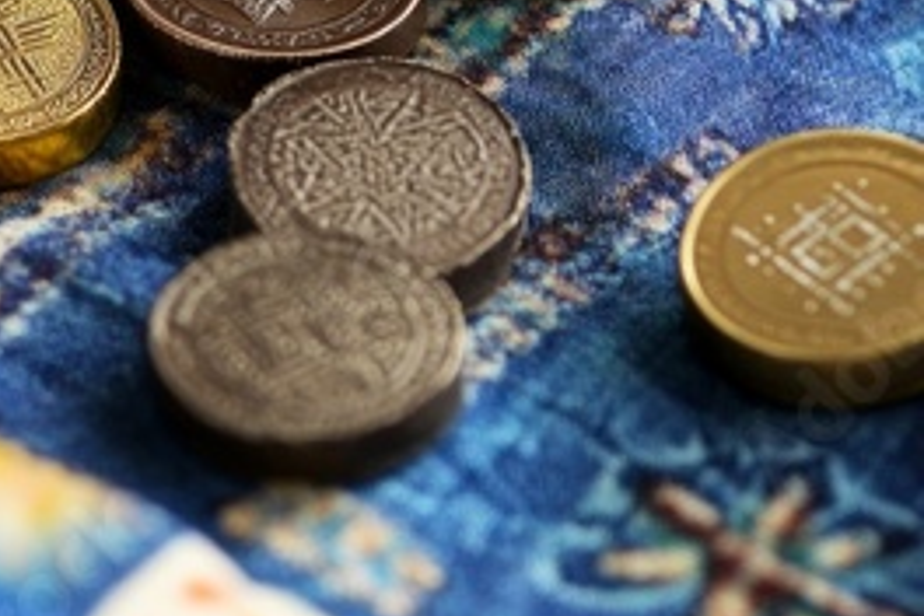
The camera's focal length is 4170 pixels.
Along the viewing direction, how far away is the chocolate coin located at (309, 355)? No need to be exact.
Around 33 centimeters.
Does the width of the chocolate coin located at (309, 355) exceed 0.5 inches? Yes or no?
yes
